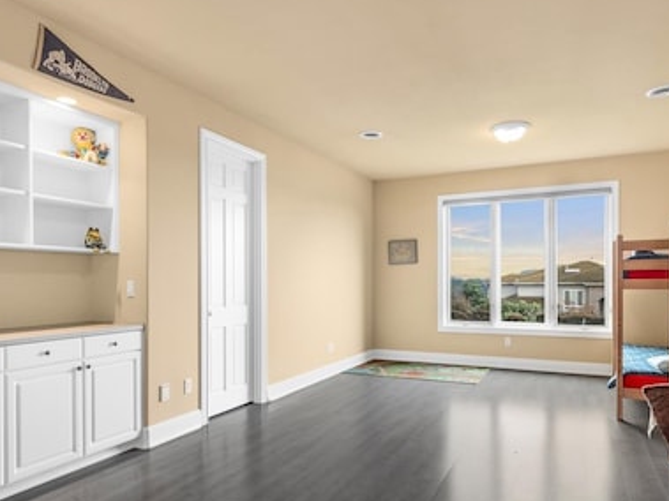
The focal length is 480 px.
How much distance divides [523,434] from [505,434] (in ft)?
0.44

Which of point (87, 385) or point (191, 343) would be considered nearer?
point (87, 385)

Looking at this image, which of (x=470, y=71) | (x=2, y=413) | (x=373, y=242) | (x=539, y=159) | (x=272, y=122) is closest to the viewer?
(x=2, y=413)

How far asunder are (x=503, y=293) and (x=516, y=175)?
1582 millimetres

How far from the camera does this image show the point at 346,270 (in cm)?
645

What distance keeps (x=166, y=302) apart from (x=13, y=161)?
1316mm

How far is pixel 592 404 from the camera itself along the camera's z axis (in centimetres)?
433

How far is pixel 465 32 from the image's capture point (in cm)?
303

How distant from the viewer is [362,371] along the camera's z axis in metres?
6.11

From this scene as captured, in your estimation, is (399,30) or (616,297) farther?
(616,297)

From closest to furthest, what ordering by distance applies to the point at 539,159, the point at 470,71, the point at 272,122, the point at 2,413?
1. the point at 2,413
2. the point at 470,71
3. the point at 272,122
4. the point at 539,159

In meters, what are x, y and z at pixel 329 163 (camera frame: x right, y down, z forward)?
(-0.05, -1.06, 6.12)

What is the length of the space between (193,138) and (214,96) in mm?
414

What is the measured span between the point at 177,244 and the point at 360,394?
243 cm

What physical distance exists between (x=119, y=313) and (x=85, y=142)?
49.3 inches

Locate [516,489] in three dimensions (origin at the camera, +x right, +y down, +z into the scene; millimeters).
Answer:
(1038, 1365, 2571)

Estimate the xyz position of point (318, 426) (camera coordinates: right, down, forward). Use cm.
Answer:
(-12, 146, 384)

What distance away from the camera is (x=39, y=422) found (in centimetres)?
276

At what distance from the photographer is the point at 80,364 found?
301cm

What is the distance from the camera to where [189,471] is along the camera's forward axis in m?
2.95

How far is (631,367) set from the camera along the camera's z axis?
3909mm

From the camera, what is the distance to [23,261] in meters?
3.27
